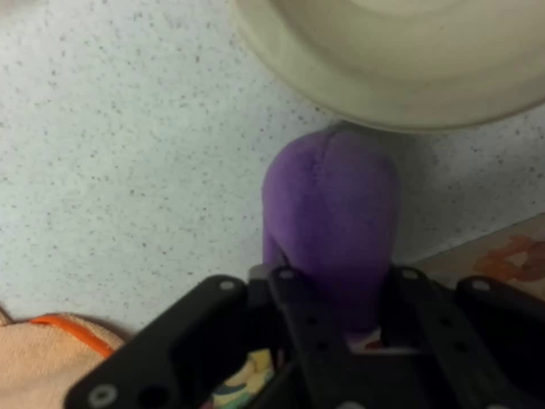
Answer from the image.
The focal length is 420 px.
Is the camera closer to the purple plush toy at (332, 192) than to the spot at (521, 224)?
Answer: Yes.
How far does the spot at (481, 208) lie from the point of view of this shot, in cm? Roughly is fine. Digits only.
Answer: 21
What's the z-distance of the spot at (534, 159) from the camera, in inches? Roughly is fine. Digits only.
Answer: 8
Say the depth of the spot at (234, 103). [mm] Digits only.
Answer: 178
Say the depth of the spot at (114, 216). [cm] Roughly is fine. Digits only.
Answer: 20
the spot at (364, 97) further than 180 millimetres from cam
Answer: No.
